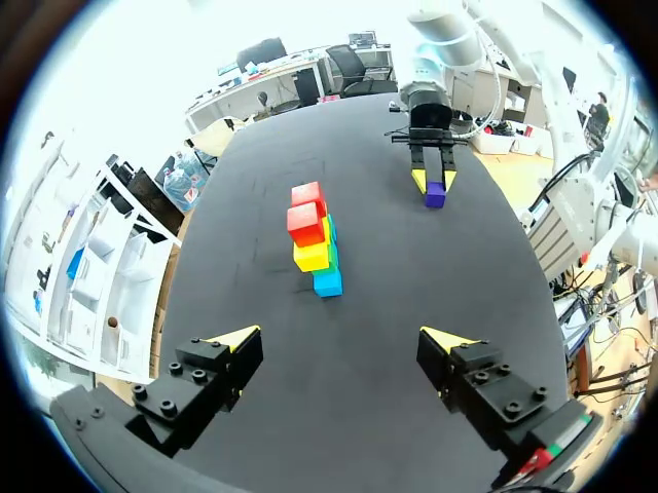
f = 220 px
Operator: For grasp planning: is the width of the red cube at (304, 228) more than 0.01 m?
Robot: yes
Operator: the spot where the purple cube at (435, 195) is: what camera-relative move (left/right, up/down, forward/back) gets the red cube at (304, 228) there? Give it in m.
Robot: 0.182 m right; 0.065 m up; 0.105 m forward
